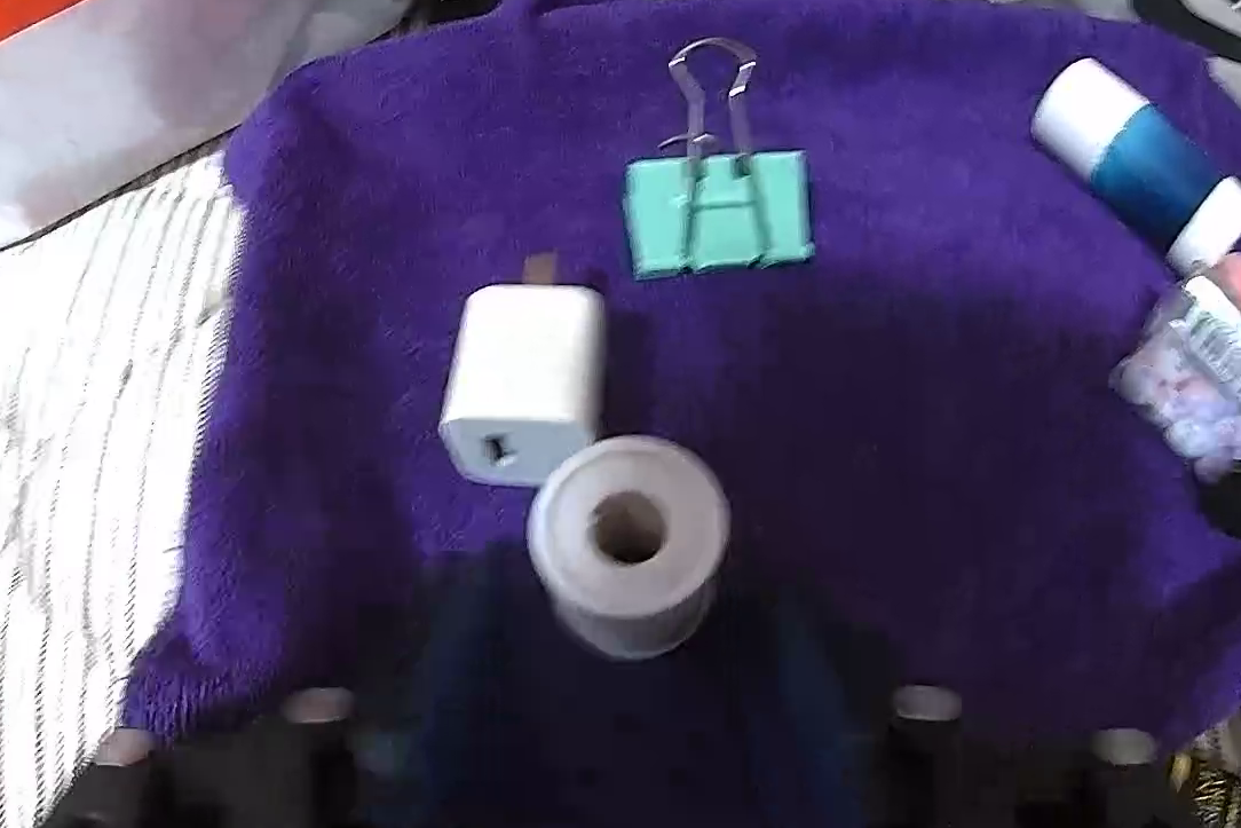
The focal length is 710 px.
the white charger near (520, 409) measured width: 27 mm
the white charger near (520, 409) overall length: 38 mm
